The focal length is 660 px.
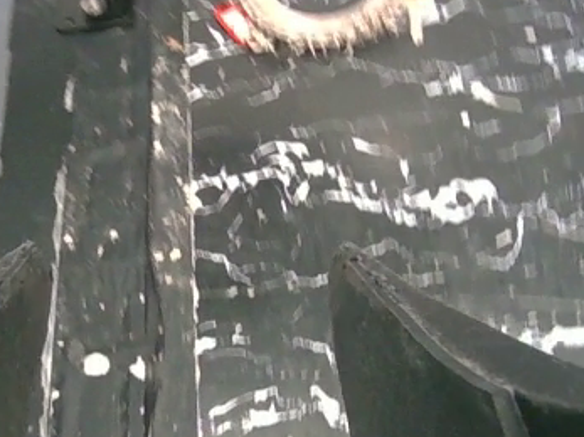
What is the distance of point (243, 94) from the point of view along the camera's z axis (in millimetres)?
498

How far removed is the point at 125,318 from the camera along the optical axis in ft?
1.41

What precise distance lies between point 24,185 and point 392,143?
0.27m

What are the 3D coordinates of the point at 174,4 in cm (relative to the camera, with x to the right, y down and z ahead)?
(-9.9, -18.2, 54.1)

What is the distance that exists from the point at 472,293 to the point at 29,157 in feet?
1.07

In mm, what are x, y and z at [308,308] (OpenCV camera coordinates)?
(9, 56, 428)

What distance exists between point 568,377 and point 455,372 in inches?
0.50

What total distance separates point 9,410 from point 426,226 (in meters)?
0.36

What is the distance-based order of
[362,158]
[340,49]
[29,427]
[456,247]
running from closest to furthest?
[29,427] < [456,247] < [362,158] < [340,49]

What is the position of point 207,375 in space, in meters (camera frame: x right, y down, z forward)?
(-0.053, 0.097, 0.412)

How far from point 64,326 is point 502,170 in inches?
12.22

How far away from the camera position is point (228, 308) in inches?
16.89

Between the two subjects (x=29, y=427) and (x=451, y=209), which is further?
(x=451, y=209)

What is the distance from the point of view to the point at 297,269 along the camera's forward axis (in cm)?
43.9

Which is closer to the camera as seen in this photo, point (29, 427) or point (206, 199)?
point (29, 427)

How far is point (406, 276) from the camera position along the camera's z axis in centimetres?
43.5

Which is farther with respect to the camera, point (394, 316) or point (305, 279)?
point (305, 279)

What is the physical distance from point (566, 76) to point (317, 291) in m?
0.24

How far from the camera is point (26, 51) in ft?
1.72

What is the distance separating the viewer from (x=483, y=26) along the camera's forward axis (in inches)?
20.32

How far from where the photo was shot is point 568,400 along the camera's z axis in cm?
7.0

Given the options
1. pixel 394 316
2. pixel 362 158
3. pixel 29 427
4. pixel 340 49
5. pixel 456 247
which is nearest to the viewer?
pixel 394 316

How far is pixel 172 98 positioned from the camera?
1.650 feet
